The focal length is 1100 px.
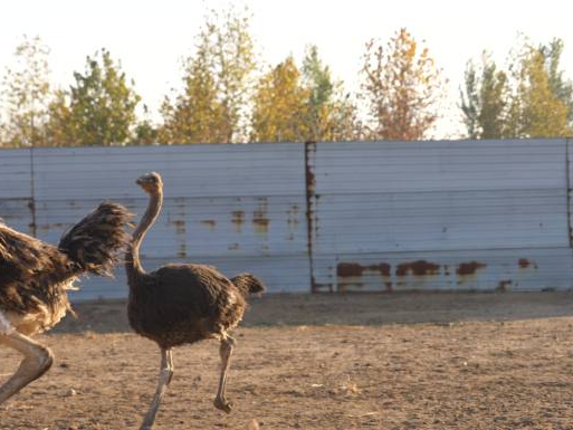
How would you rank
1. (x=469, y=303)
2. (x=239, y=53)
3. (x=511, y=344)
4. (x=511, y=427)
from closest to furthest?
(x=511, y=427) → (x=511, y=344) → (x=469, y=303) → (x=239, y=53)

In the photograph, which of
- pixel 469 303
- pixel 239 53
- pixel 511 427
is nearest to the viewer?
pixel 511 427

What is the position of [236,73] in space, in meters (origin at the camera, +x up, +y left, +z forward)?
(4.54, 1.61, 35.09)

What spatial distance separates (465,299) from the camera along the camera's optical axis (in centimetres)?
1525

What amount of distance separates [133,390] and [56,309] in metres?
2.11

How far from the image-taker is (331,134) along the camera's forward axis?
127 ft

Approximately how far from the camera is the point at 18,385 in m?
5.74

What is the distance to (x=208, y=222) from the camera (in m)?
15.9

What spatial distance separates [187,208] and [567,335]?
6767mm

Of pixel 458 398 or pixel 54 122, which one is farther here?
pixel 54 122

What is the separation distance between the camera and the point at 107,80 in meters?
36.7

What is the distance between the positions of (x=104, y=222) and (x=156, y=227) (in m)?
9.26

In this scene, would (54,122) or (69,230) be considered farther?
(54,122)

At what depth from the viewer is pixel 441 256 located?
1611 cm

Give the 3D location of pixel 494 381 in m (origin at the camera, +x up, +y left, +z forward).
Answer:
(-1.21, -1.51, 8.05)

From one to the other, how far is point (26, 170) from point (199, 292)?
8958 millimetres

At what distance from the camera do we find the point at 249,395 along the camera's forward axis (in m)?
7.96

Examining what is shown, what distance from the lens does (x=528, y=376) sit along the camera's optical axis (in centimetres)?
818

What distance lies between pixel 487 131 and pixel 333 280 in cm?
3395

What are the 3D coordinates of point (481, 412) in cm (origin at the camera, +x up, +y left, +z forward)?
(-124, -123, 695)

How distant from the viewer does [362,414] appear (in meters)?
7.05

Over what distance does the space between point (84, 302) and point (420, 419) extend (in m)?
9.19

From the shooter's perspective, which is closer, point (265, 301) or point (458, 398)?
point (458, 398)
